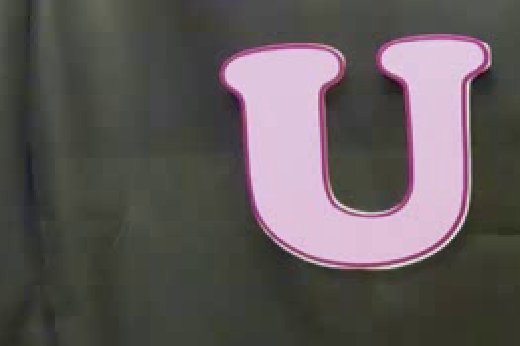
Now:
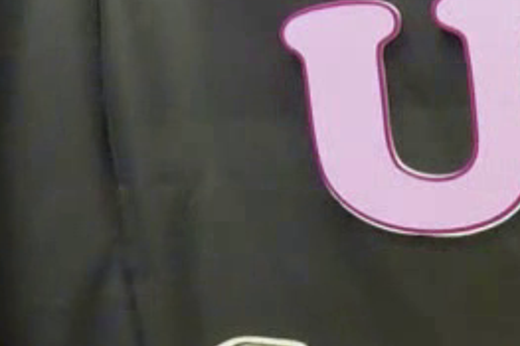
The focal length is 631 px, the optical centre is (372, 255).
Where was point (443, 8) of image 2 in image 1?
[387, 57]
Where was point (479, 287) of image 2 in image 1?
[406, 316]
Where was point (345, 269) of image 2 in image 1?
[273, 304]
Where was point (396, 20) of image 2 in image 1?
[341, 66]
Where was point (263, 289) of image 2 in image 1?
[190, 325]
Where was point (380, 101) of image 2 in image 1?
[320, 142]
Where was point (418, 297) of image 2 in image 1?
[351, 326]
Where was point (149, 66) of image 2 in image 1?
[80, 97]
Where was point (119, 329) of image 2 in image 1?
out of view
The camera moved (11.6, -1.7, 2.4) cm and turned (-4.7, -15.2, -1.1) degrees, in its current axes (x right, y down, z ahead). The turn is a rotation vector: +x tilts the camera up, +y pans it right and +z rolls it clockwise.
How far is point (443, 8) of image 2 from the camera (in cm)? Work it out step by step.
Same point in image 1: (387, 57)
Lens distortion: too large to triangulate
Depth: about 57.4 cm
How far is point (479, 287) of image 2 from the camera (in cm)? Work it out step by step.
Same point in image 1: (406, 316)
Lens distortion: too large to triangulate
Depth: about 65.9 cm
